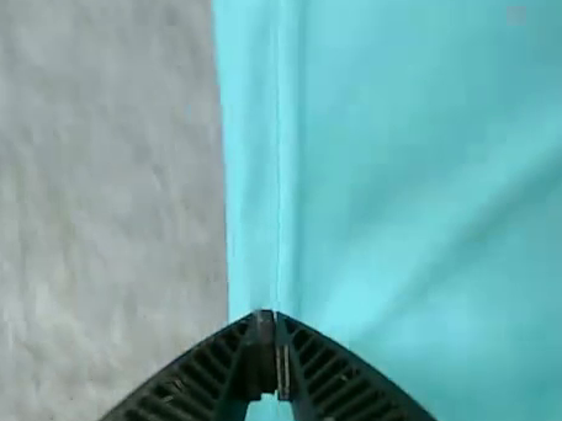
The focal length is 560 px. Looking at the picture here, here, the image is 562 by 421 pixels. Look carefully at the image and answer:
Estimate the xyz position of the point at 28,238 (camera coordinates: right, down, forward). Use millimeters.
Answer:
(-78, 9, 175)

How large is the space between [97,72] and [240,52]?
0.042m

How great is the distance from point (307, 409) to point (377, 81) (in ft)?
0.307

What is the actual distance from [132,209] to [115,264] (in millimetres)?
18

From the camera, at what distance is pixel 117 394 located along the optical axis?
0.605ft

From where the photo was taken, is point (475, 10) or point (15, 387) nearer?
point (475, 10)

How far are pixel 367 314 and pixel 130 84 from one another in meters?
0.096

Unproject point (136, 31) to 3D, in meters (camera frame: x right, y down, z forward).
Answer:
(-0.041, -0.050, 0.162)

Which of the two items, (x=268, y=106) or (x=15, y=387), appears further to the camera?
(x=15, y=387)

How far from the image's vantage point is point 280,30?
0.154 meters

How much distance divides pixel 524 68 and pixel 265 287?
0.307ft

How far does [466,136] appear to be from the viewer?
15.4 centimetres

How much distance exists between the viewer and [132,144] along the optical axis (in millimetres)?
168

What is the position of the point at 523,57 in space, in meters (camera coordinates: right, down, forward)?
(0.065, -0.041, 0.151)

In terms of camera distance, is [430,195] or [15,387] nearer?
[430,195]

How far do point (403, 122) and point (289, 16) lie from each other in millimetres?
42

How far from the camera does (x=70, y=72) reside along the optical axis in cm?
16.5

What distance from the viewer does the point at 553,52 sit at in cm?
15.0

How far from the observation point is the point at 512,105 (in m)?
0.153

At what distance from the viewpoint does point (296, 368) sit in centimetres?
10.6

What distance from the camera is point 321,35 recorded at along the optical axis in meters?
0.153
